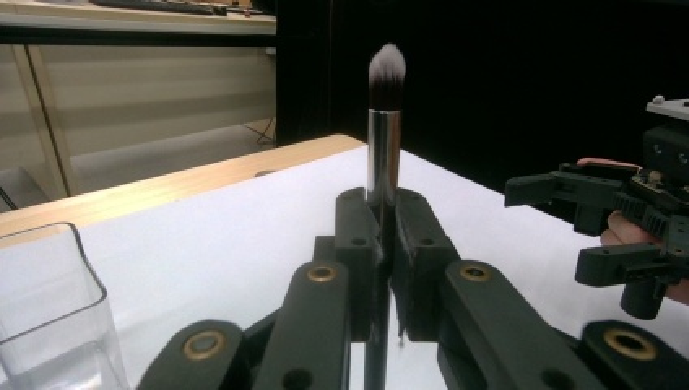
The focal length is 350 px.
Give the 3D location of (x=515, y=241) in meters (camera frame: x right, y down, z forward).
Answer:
(0.217, 0.059, 0.447)

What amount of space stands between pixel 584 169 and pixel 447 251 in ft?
0.876

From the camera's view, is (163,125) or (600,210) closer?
(600,210)

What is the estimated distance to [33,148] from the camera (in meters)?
1.182

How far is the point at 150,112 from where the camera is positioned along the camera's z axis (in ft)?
4.709

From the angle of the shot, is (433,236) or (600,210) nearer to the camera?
(433,236)

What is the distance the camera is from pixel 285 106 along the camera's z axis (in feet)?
4.774

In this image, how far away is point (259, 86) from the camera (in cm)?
179.0

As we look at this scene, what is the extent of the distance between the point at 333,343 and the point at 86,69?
1.530 m

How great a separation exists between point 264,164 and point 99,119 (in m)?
1.099

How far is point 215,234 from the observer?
371 mm

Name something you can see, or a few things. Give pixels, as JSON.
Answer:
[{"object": "makeup brush", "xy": [387, 122]}]

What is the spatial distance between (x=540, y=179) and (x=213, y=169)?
1.426 feet

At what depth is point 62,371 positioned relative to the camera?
0.179m

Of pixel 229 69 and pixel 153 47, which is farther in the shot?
pixel 229 69

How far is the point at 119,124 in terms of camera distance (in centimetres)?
136.2

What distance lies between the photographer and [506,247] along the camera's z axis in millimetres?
432

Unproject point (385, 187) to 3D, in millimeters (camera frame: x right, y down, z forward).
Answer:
(10, -2, 91)
